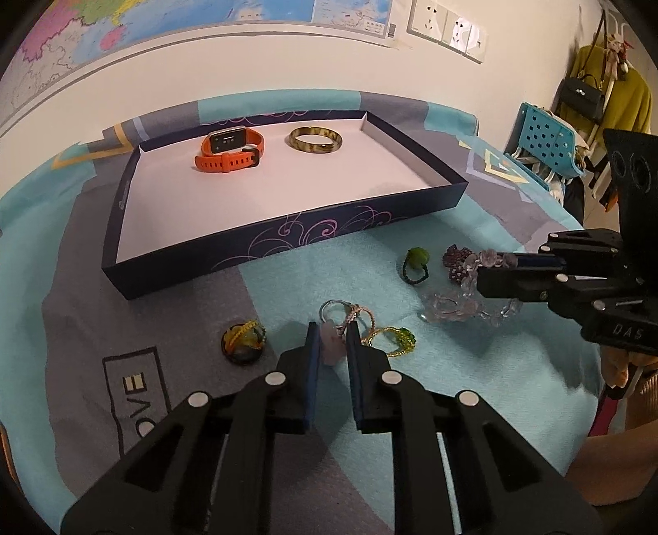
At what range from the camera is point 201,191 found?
0.192 metres

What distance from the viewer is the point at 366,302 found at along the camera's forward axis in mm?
149

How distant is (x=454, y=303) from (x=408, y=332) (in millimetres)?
46

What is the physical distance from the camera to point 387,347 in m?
0.132

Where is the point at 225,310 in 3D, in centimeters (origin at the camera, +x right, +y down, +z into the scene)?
(-5.9, 2.6, 13.2)

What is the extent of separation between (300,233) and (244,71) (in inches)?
11.18

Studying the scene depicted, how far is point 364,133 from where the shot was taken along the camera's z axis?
316mm

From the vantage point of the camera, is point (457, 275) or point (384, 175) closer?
point (457, 275)

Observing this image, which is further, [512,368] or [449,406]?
[512,368]

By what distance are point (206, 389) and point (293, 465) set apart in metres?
0.055

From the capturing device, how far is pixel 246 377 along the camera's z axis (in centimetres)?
11.1

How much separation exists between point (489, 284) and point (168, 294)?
18.6cm

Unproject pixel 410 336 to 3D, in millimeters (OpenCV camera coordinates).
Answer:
(45, 40, 133)

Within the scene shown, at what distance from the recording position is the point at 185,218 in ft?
0.554

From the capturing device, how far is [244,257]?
149mm

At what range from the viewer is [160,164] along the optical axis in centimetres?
21.4

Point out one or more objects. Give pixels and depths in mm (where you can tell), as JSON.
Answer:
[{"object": "blue chair", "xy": [543, 144]}, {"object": "orange watch", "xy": [228, 152]}, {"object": "yellow-green ring", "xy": [391, 338]}, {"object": "gold bangle", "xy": [315, 140]}, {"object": "pink-stone ring", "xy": [332, 344]}, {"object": "dark blue tray", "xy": [288, 237], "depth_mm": 155}]

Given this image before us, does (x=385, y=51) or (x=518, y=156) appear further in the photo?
(x=518, y=156)
